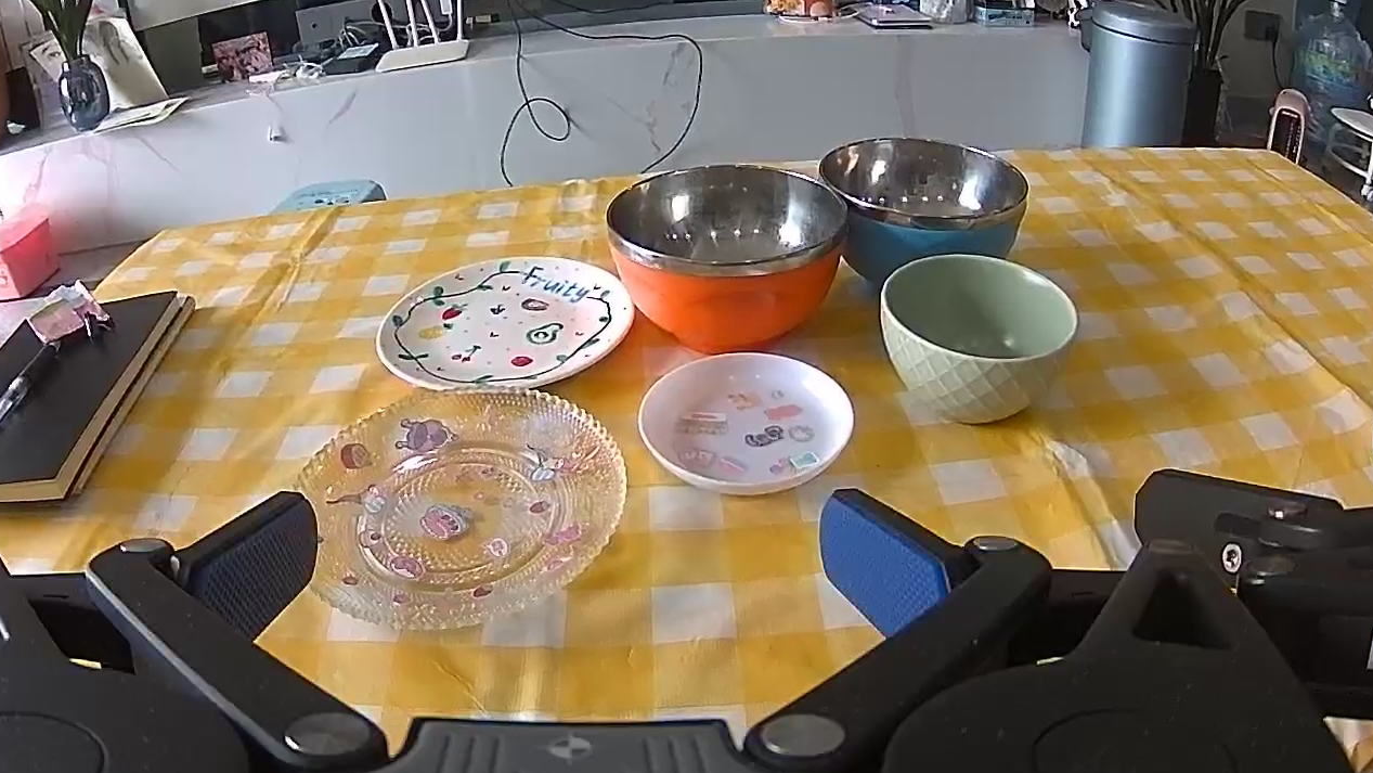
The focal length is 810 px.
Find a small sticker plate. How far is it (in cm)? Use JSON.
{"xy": [746, 421], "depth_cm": 38.1}
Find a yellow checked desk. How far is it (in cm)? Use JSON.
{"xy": [1161, 288], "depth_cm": 43.1}
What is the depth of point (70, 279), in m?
1.73
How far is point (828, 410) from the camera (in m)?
0.37
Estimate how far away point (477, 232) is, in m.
0.61
